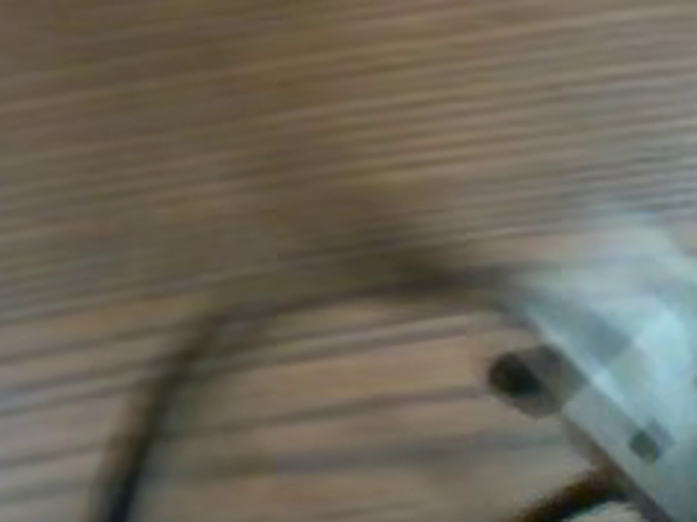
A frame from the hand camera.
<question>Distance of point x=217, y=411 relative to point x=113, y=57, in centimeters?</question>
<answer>5.5 cm</answer>
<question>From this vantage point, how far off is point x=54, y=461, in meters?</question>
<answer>0.157 m</answer>
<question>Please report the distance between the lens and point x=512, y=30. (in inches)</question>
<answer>5.7 in</answer>
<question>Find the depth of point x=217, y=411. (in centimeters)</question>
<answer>15.7 cm</answer>
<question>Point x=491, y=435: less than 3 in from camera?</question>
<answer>nope</answer>
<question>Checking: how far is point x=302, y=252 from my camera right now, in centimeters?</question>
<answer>15.1 cm</answer>
